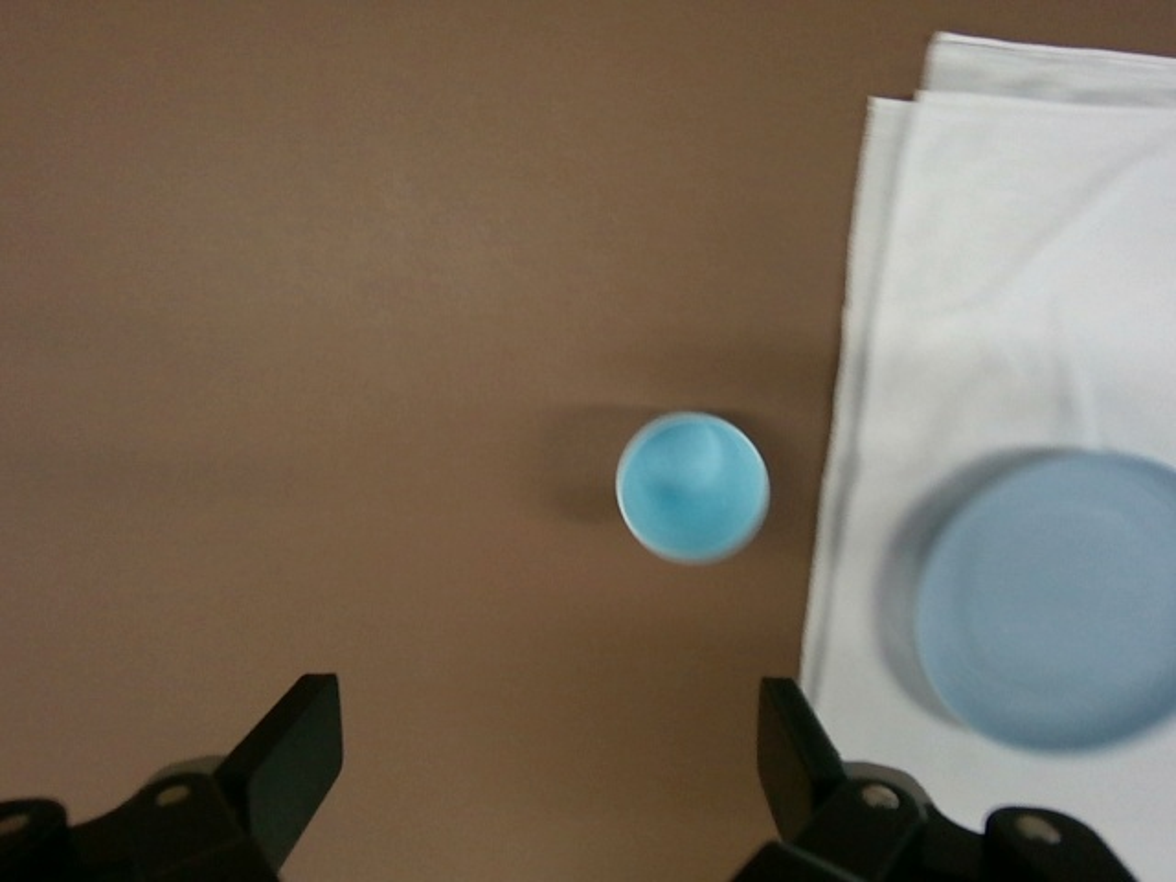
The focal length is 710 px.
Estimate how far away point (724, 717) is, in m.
0.477
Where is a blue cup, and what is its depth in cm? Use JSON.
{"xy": [691, 486], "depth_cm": 42.4}
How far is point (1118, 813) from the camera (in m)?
0.481
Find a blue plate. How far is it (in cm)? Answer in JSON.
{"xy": [1048, 598], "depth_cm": 44.9}
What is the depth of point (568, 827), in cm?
49.4
